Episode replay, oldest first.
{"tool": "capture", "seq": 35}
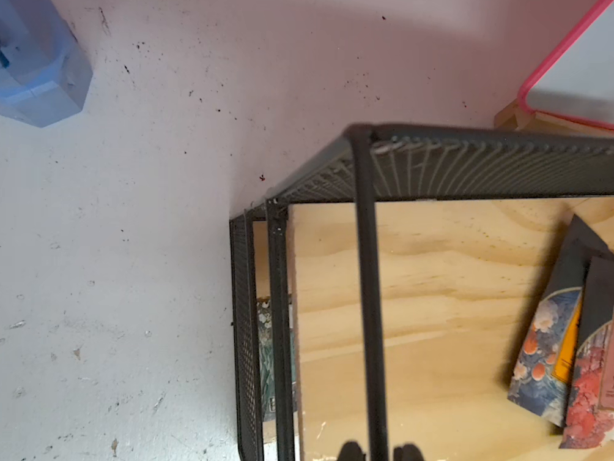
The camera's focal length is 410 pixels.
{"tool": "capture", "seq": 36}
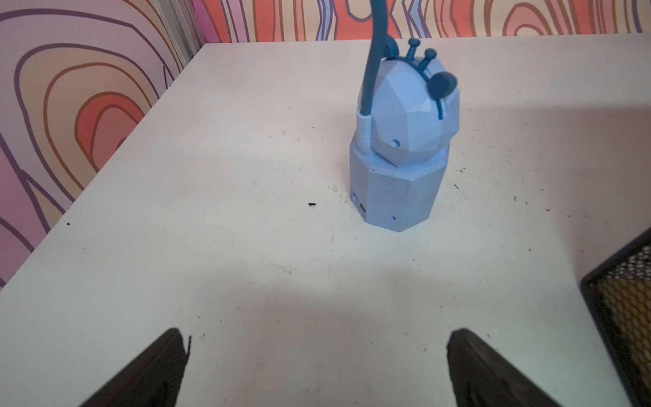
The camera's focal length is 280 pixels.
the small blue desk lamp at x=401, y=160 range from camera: 144 millimeters.
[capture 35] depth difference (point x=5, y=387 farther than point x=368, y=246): 195 millimeters.
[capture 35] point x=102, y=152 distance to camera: 288 millimeters.
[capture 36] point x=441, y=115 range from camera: 131 millimeters.
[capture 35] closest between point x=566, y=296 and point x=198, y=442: Point x=566, y=296.
